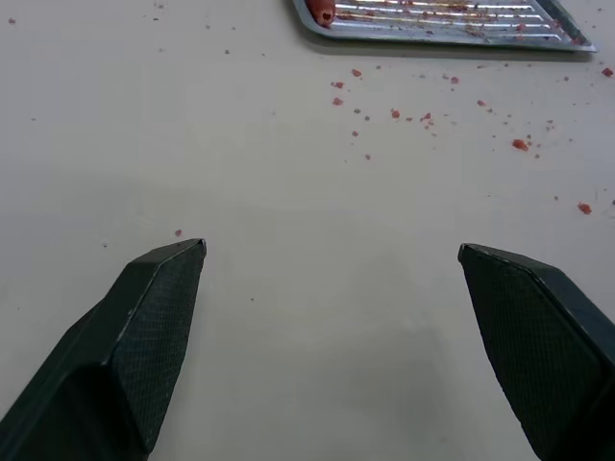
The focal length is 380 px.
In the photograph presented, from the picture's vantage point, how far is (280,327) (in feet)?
0.39

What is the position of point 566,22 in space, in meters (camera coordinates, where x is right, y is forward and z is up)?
(0.202, 0.282, 0.160)

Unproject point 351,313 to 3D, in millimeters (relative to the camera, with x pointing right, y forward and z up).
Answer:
(16, 122, -26)

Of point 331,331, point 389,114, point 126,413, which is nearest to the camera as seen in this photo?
point 126,413

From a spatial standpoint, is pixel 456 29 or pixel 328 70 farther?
pixel 456 29

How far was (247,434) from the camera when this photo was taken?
0.322 feet

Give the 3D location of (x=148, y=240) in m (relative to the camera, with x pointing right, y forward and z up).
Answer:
(-0.052, 0.128, -0.003)

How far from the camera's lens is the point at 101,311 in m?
0.06

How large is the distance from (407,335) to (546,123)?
170mm

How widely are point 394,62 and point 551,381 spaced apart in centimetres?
19.5

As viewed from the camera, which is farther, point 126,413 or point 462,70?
point 462,70

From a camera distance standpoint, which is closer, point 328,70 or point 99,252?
point 99,252

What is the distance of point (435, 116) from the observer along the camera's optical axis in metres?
0.20

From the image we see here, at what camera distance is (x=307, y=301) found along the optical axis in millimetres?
124

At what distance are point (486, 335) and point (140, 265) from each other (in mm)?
79

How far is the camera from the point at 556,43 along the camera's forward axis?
0.847ft

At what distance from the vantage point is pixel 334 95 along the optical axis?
0.19 meters

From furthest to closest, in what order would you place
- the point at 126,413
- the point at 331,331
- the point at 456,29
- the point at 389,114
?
the point at 456,29, the point at 389,114, the point at 331,331, the point at 126,413

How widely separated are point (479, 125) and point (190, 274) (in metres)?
0.17

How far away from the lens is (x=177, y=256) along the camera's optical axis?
0.08 metres

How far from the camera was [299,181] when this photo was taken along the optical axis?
155 mm

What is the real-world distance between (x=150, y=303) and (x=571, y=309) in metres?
0.07
